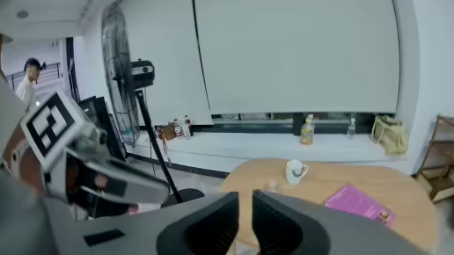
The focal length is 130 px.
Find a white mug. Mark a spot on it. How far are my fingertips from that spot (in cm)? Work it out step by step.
Where the fingertips would meet: at (236, 189), depth ≈ 10.7 cm
White mug: at (295, 171), depth ≈ 52.1 cm
Ahead = object depth − fingertip depth = 52.1 − 10.7 = 41.4 cm
Right of the fingertips ≈ 21.7 cm
Down from the fingertips ≈ 13.5 cm
Straight-line distance = √(ahead² + right² + down²) = √(41.4² + 21.7² + 13.5²) = 48.7 cm
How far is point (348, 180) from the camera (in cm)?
50.3
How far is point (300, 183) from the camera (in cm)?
55.9
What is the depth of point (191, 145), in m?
1.273
